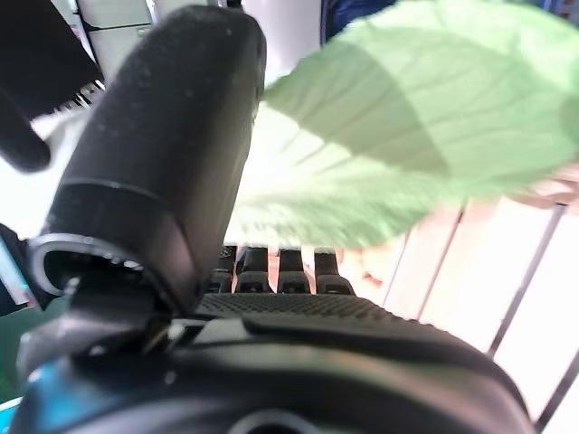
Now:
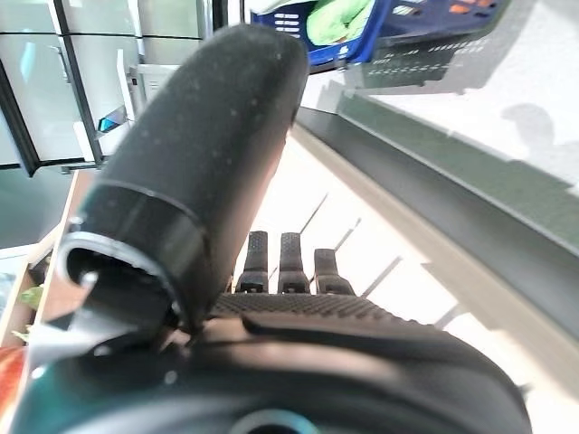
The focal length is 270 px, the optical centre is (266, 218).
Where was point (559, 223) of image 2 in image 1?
out of view
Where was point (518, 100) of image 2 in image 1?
out of view
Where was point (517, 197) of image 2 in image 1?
out of view
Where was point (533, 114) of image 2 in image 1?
out of view
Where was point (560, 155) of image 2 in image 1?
out of view
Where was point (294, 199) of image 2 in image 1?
[490, 237]
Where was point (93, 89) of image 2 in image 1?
hidden
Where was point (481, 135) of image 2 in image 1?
out of view
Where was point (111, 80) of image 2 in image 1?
hidden
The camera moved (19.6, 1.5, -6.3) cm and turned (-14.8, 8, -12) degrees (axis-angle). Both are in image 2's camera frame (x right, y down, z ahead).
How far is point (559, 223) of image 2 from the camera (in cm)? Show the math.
Match in image 1: out of view, so can't triangulate
Depth ~ 45.8 cm
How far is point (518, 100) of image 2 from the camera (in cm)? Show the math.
Match in image 1: out of view, so can't triangulate
Depth ~ 48.3 cm
